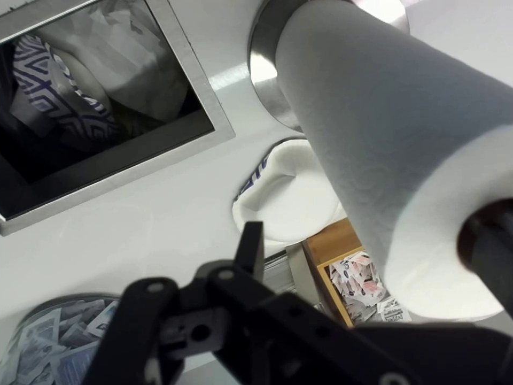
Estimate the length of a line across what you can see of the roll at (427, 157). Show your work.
Real size ≈ 10.2 cm
Edges: (374, 260), (473, 69)
Size in pixels = sqrt((473 - 374)^2 + (260 - 69)^2) = 215 px
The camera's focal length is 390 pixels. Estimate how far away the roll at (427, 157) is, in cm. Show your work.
Depth = focal length * real size / size in pixels = 390 * 10.2 / 215 = 18.5 cm
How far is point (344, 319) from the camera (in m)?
0.561
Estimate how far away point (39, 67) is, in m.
0.543
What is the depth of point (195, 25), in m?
0.367
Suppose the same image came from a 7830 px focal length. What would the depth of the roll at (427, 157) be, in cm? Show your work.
Depth = focal length * real size / size in pixels = 7830 * 10.2 / 215 = 371.5 cm
